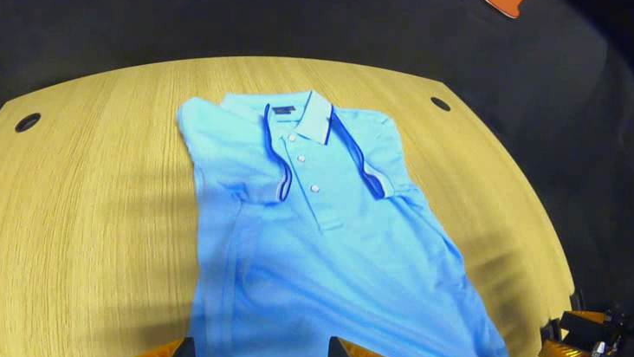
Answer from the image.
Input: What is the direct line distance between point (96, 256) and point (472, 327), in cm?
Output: 41.5 centimeters
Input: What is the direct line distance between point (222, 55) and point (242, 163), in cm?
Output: 37.7 centimeters
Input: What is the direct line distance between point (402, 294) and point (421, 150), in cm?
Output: 28.1 centimeters
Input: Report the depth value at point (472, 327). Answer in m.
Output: 0.238 meters
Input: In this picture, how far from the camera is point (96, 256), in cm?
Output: 19.3 centimeters
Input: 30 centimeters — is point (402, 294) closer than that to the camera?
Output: yes
